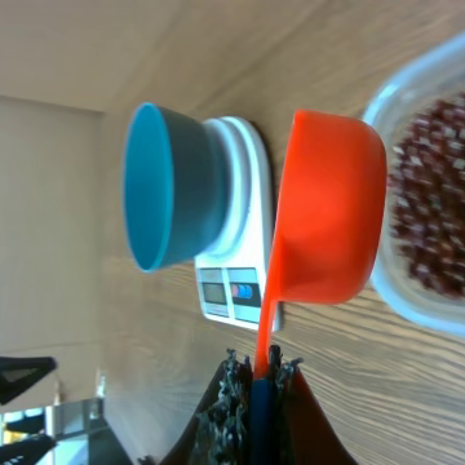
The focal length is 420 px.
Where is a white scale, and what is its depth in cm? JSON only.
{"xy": [233, 262], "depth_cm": 43.1}
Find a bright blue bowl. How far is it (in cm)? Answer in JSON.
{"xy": [176, 186], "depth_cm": 34.7}
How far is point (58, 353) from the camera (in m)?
1.081
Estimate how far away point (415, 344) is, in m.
0.269
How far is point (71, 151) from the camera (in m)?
1.089
